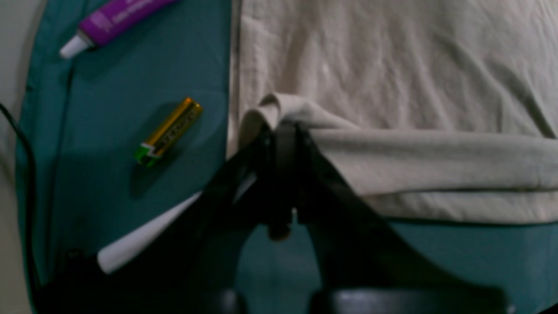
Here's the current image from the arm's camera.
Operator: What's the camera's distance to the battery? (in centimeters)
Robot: 14.4
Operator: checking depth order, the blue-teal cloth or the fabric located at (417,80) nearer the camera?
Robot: blue-teal cloth
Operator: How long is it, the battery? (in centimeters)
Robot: 5.0
